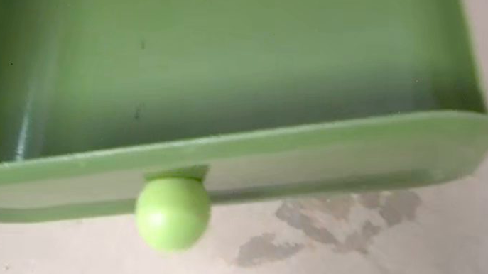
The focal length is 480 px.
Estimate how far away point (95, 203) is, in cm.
17.6
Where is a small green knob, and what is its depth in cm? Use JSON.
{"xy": [172, 200], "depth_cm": 15.2}
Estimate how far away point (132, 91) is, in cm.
21.1
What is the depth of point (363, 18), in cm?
19.4
